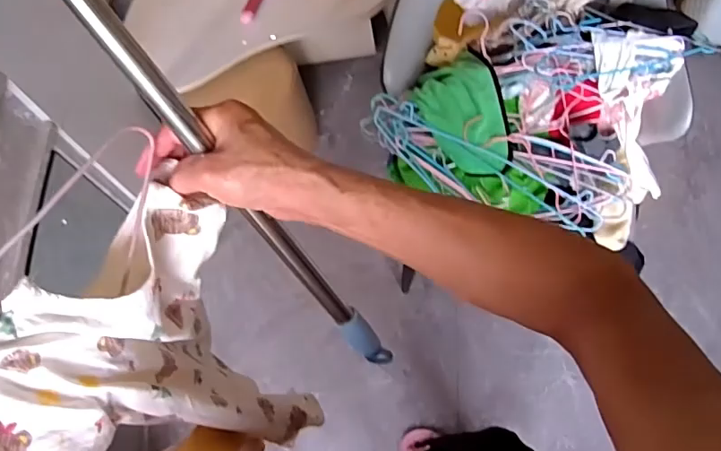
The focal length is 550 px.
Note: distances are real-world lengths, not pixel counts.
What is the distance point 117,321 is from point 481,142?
646mm

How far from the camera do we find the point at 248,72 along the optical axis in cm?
128.3

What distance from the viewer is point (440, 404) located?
1264 millimetres

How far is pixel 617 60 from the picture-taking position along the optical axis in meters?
0.82

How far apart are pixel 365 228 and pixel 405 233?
0.98 inches

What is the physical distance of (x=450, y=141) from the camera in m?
0.85

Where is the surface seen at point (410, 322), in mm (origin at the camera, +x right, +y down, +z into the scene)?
(123, 236, 1334)

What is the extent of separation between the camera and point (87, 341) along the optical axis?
0.999ft

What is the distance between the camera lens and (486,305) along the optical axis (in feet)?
1.11

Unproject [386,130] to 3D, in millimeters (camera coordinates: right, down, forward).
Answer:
(42, -151, 872)

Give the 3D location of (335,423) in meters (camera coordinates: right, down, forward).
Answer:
(-0.060, 0.493, 1.319)

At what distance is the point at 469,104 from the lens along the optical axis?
0.84 meters

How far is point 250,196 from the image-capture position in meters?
0.34

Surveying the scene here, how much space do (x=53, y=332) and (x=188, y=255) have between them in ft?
0.41

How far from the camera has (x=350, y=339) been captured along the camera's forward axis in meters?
0.49
